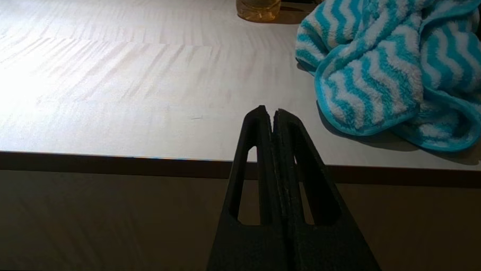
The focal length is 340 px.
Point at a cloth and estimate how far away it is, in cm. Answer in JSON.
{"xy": [405, 68], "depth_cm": 27.8}
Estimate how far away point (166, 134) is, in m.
0.289
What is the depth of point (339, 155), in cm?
28.6
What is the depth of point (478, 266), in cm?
35.6
